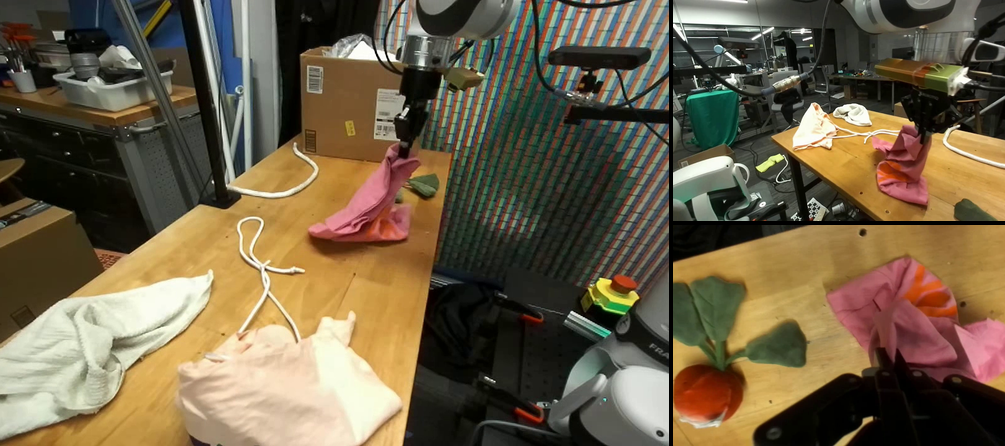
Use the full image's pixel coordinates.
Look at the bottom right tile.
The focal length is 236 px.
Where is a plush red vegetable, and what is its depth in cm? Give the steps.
Position in the image: (707, 392)
Opposite edges: (708, 365), (708, 422)
Span in the image = 422 − 365 = 57 px
True span ≈ 6.8 cm
Distance from the camera = focal length × true span / span in the image = 236 × 6.8 / 57 = 28.2 cm
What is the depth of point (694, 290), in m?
0.281
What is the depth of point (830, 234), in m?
0.290
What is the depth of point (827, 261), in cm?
30.0
